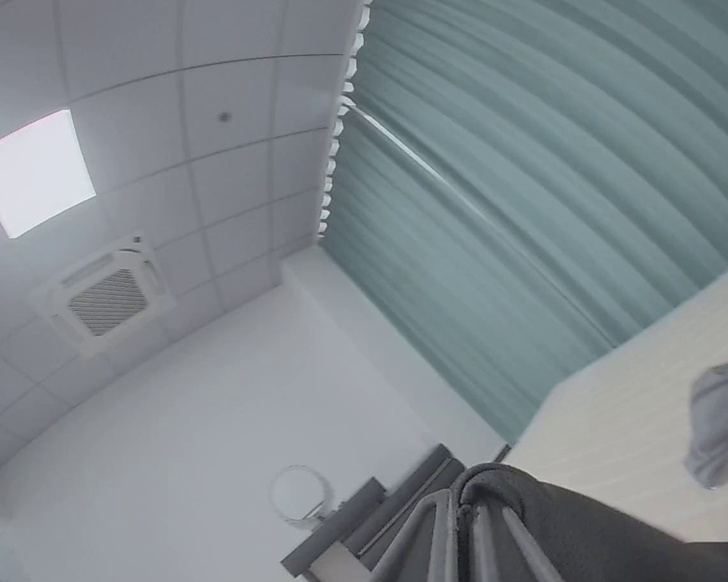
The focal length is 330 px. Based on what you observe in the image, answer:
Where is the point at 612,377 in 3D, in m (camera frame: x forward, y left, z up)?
(1.025, -0.956, -0.333)

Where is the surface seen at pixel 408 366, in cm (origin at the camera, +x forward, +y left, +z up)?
(308.5, -40.5, -71.8)

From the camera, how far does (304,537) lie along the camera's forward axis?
241.3cm

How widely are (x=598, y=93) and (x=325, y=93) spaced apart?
188.9 centimetres

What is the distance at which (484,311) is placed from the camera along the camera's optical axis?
2.267 metres

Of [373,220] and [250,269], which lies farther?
[250,269]

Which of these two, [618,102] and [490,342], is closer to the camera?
[618,102]

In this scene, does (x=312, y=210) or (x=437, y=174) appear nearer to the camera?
(x=437, y=174)

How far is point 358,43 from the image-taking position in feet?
6.906

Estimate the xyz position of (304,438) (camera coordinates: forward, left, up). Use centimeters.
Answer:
(289.8, 58.5, -130.7)

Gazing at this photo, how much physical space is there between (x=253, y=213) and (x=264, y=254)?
56.7 centimetres

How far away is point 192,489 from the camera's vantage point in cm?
254.1

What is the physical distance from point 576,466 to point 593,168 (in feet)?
4.390

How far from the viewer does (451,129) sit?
1.850 m

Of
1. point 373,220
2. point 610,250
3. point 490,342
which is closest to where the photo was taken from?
point 610,250

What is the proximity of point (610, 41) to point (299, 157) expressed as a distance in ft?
7.552

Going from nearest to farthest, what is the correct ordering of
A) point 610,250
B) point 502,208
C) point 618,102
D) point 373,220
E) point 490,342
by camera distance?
point 618,102, point 610,250, point 502,208, point 490,342, point 373,220

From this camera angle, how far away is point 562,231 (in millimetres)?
1555

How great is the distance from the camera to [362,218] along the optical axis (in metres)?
2.942

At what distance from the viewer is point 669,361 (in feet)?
2.338

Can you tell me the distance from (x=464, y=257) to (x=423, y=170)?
654mm

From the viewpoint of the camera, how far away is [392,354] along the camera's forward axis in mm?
3135

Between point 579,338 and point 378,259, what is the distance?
183.3 centimetres
